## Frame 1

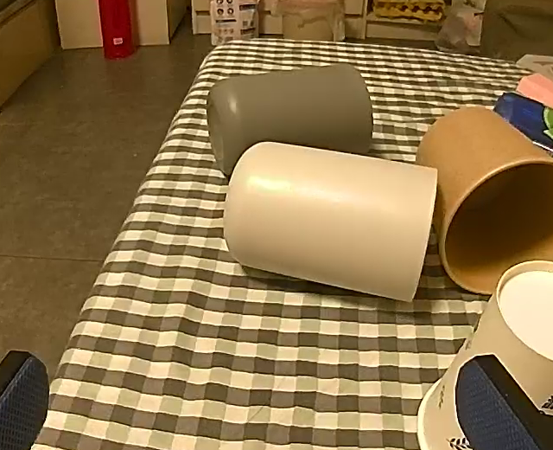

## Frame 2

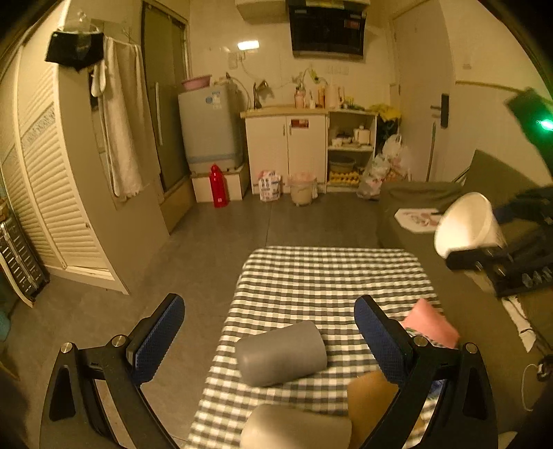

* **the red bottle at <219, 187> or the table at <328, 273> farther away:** red bottle
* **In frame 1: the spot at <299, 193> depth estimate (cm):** 25
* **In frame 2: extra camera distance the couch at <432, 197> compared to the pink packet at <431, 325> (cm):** 70
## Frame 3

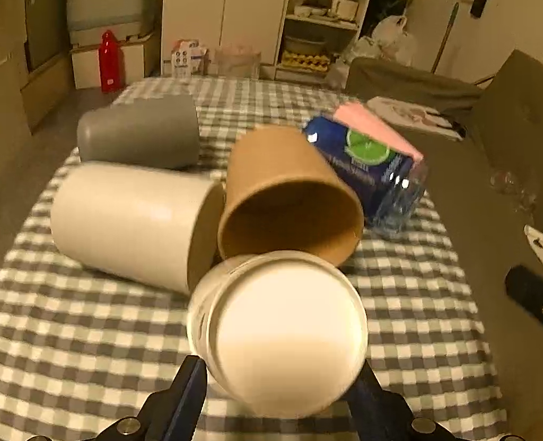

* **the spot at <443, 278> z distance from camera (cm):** 24
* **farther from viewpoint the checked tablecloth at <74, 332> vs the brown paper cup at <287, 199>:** brown paper cup
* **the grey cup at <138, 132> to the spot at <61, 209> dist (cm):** 10
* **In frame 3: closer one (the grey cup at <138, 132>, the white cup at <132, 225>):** white cup
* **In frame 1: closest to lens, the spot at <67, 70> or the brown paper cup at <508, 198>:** brown paper cup at <508, 198>
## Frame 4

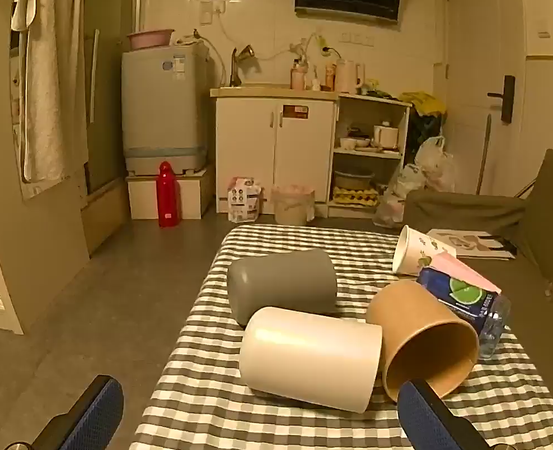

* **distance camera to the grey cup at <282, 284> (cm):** 32
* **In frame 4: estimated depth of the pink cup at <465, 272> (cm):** 37
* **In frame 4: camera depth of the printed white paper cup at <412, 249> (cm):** 44
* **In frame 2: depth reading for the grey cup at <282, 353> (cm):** 21
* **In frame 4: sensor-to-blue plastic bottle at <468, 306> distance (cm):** 30
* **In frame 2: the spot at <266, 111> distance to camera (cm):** 158
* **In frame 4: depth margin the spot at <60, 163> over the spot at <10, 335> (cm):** 20
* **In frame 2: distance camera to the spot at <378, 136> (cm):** 166
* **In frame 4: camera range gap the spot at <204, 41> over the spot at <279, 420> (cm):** 193
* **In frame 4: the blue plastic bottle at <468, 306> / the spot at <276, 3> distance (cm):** 242
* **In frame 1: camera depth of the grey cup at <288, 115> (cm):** 33
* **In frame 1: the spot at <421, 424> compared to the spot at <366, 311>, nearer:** spot at <421, 424>
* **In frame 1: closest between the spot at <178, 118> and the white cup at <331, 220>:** white cup at <331, 220>
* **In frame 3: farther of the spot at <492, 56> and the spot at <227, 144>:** spot at <492, 56>
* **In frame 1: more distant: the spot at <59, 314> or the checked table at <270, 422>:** spot at <59, 314>
